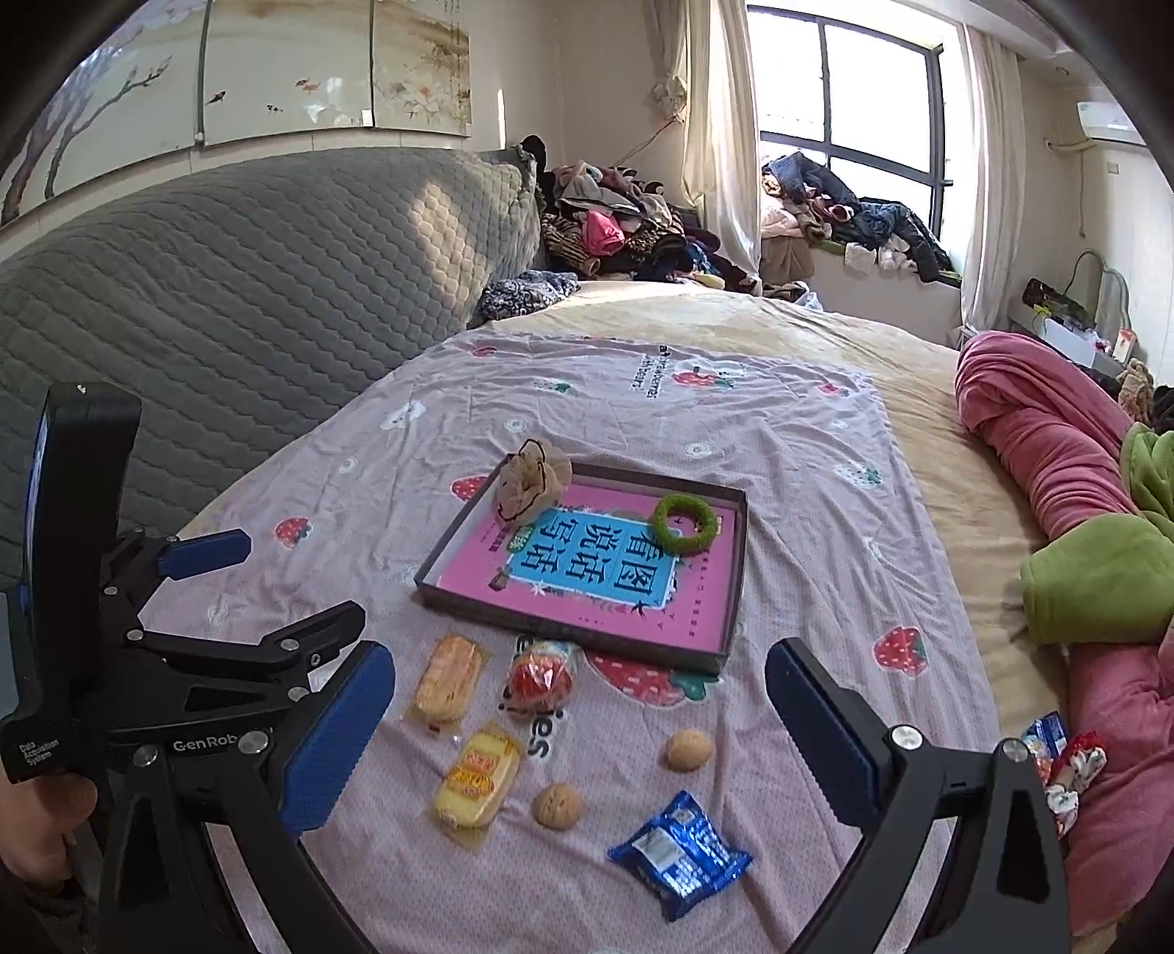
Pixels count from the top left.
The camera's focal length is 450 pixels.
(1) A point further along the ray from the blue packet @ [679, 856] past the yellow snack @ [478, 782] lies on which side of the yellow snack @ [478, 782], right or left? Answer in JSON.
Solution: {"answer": "left"}
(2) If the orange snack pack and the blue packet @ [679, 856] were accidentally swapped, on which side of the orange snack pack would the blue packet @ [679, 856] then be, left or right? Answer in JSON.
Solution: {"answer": "left"}
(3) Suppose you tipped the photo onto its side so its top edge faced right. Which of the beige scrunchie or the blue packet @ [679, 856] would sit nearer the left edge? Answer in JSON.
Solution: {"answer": "the blue packet"}
